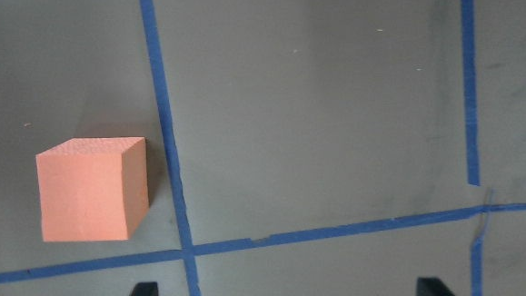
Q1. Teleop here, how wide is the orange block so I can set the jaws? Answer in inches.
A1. 3.1 in

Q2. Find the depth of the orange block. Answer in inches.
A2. 11.2 in

